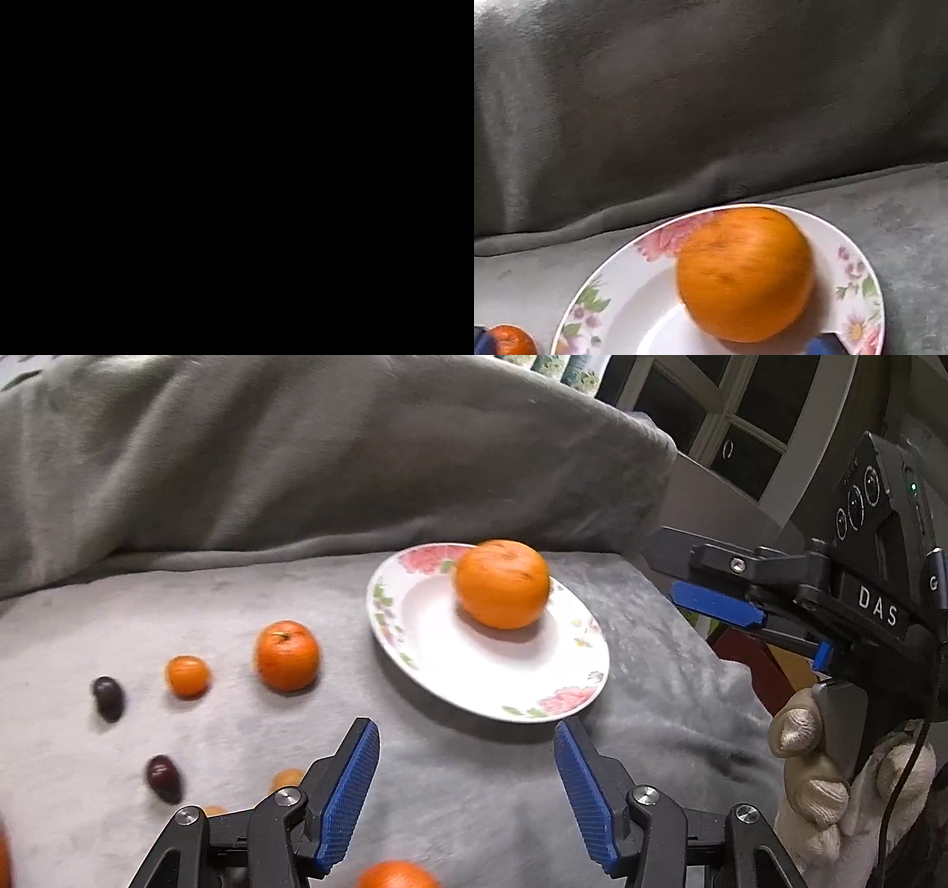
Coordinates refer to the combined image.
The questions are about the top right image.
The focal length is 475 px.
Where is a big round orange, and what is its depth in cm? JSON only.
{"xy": [745, 274], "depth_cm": 21.4}
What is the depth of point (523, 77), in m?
0.305
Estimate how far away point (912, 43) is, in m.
0.246
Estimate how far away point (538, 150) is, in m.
0.344
